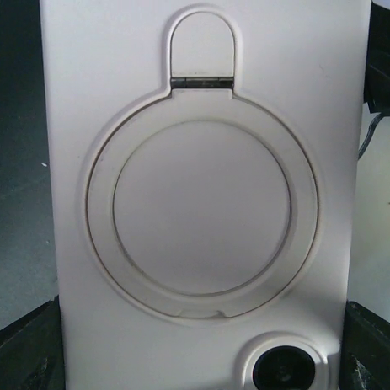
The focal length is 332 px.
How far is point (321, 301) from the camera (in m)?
0.084
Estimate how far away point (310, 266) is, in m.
0.082
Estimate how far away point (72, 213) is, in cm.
8.2
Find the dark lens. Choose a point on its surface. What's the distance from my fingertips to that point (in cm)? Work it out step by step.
Where the fingertips would meet: pixel (201, 318), depth: about 9.6 cm
Dark lens: pixel (287, 370), depth: about 8.5 cm
Forward = object depth - fingertip depth = 8.5 - 9.6 = -1.1 cm
Right of the fingertips: about 2.2 cm
Down from the fingertips: about 1.0 cm
Straight-line distance = sqrt(forward^2 + right^2 + down^2) = sqrt((-1.1)^2 + 2.2^2 + 1.0^2) = 2.7 cm
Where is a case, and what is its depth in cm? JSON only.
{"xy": [198, 194], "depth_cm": 8.1}
